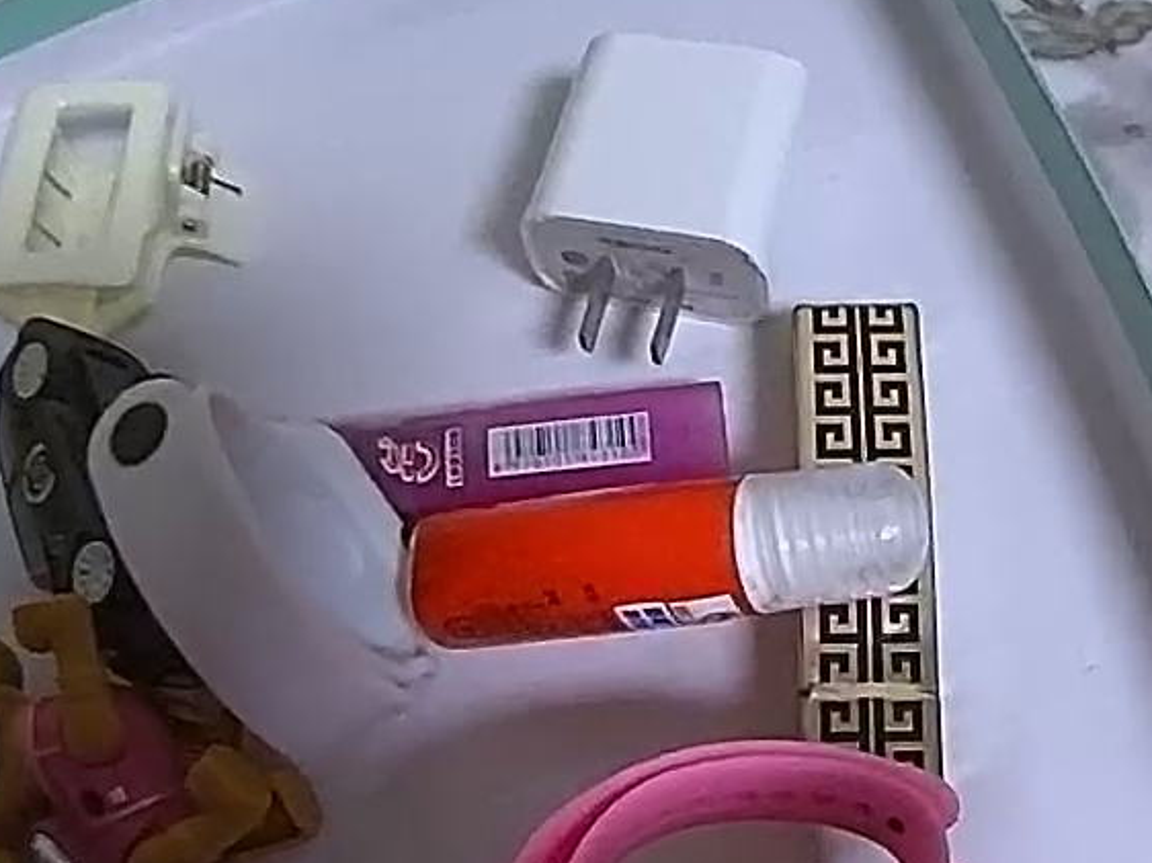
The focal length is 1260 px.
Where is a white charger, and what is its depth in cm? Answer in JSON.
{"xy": [669, 156], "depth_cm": 20.3}
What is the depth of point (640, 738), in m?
0.195
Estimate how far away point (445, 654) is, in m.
0.205
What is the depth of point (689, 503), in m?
0.174
